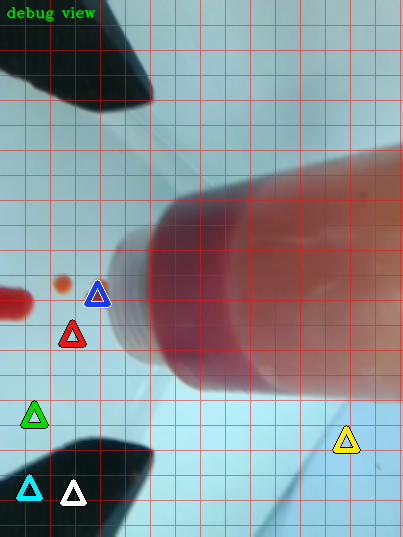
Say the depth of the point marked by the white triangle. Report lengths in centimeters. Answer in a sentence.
The camera is 8.1 cm from the point marked by the white triangle.
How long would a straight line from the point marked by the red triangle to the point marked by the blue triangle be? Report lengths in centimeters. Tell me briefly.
2.8 cm or so.
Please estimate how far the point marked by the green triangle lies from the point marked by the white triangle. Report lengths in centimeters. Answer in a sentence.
I get 17.6 cm.
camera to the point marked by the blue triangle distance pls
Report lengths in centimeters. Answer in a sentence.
The camera is 25.7 cm from the point marked by the blue triangle.
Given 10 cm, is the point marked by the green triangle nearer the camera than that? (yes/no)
No.
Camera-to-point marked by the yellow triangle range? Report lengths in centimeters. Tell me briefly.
36.8 cm from the camera.
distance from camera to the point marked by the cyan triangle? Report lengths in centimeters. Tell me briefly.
Maybe 7.8 cm.
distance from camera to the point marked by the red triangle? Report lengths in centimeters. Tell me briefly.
Looks like 24.8 cm.
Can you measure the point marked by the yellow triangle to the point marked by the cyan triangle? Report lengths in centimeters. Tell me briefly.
Just about 34.3 cm.
